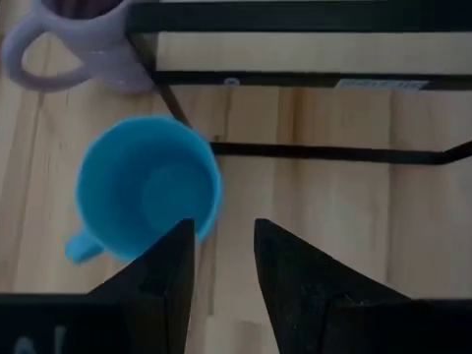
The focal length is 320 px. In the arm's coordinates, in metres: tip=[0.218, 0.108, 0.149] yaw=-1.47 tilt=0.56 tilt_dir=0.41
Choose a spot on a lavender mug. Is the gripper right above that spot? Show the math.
Lavender mug: at (86, 23)
Going straight down, the gripper lands at: (250, 238)
Offset right in the image ≈ -0.093 m
Offset up in the image ≈ 0.131 m
Image right, in the arm's axes = (cos(yaw), sin(yaw)) = (cos(-1.47), sin(-1.47)) = (0.101, -0.995)
Image up, in the arm's axes = (-sin(yaw), cos(yaw)) = (0.995, 0.101)
Move = offset right * image right + offset up * image up = -0.093 * (0.101, -0.995) + 0.131 * (0.995, 0.101) = (0.121, 0.106) m
Target = tip + move = (0.218, 0.108) + (0.121, 0.106) = (0.339, 0.214) m
Length of the move = sqrt(0.121^2 + 0.106^2) = 0.161 m
Lined up (within 0.02 m)? 0.161 >= 0.02, so no
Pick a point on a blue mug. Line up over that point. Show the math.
Blue mug: at (149, 183)
Going straight down, the gripper lands at: (250, 238)
Offset right in the image ≈ -0.079 m
Offset up in the image ≈ 0.044 m
Image right, in the arm's axes = (cos(yaw), sin(yaw)) = (cos(-1.47), sin(-1.47)) = (0.101, -0.995)
Image up, in the arm's axes = (-sin(yaw), cos(yaw)) = (0.995, 0.101)
Move = offset right * image right + offset up * image up = -0.079 * (0.101, -0.995) + 0.044 * (0.995, 0.101) = (0.036, 0.083) m
Target = tip + move = (0.218, 0.108) + (0.036, 0.083) = (0.254, 0.191) m
Length of the move = sqrt(0.036^2 + 0.083^2) = 0.090 m
Lined up to begin with (within 0.02 m)? 0.090 >= 0.02, so no
